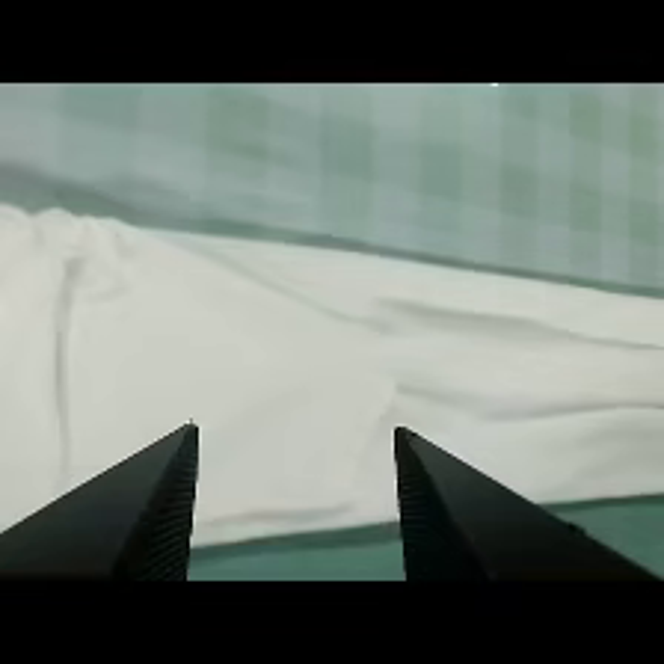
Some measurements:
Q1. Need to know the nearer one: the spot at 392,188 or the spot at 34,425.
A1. The spot at 34,425

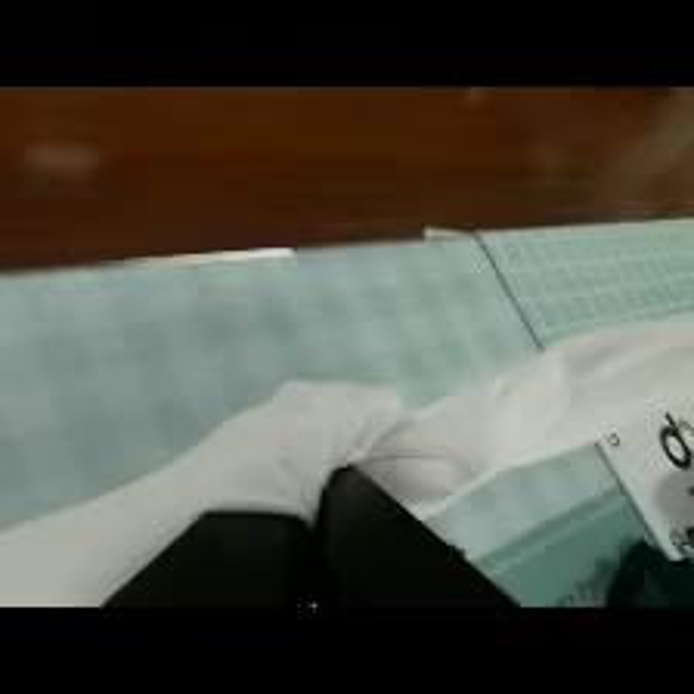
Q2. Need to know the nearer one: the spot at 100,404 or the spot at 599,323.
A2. The spot at 100,404

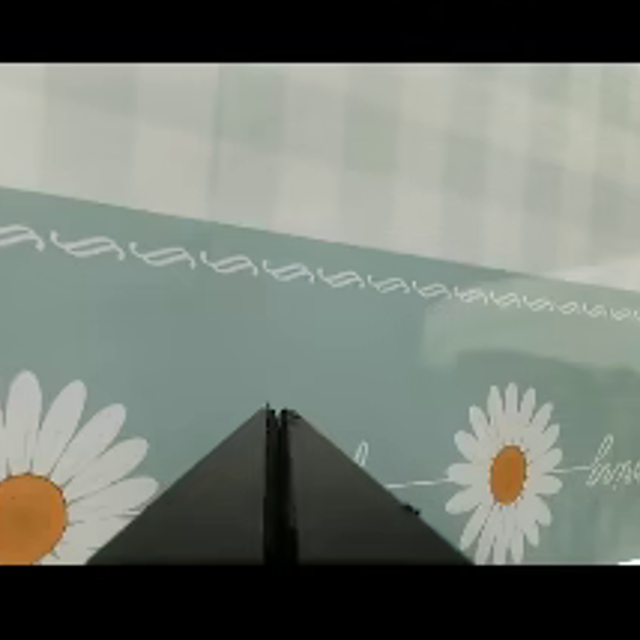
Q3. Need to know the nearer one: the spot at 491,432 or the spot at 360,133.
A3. The spot at 360,133

